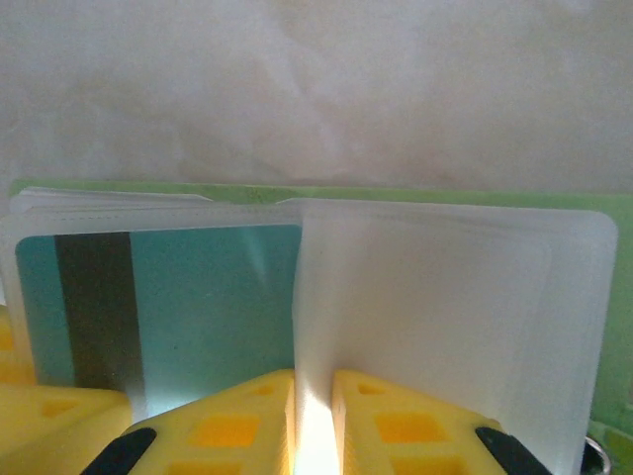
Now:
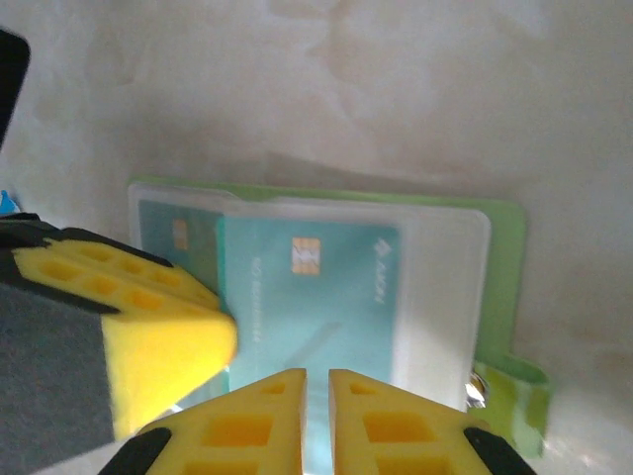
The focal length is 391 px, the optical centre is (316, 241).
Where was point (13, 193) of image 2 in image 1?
out of view
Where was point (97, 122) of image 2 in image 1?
out of view
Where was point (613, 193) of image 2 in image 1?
out of view
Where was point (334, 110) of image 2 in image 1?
[285, 83]
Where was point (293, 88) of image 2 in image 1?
[224, 46]
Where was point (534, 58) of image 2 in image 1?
[566, 39]
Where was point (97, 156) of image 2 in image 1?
out of view
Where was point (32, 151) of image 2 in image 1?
out of view
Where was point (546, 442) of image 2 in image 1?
out of view
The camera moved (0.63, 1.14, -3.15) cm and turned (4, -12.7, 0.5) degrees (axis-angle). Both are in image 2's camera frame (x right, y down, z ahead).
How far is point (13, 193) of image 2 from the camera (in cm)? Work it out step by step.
Match in image 1: out of view, so can't triangulate
Depth ≈ 23.2 cm
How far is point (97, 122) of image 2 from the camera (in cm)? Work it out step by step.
Match in image 1: out of view, so can't triangulate
Depth ≈ 17.9 cm
